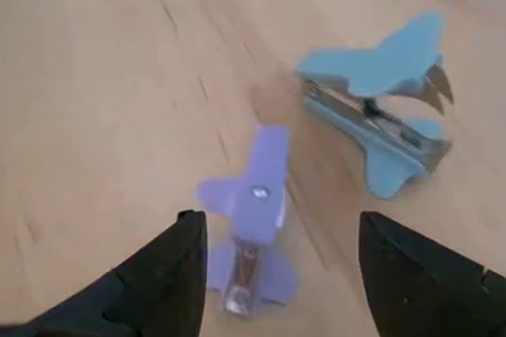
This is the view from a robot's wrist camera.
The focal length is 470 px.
(1) If the picture were mirrored top-to-bottom, would the pale blue staple remover near column 347, row 75 then sit nearer the bottom edge than the purple staple remover near column 250, row 274?
Solution: Yes.
(2) In a horizontally flipped copy of this photo, is the purple staple remover near column 250, row 274 to the left or right of the pale blue staple remover near column 347, row 75?
Solution: Right.
(3) Which way, leftward or rightward in the camera's view, must the pale blue staple remover near column 347, row 75 be slid to knock into the purple staple remover near column 250, row 274?
Solution: Leftward.
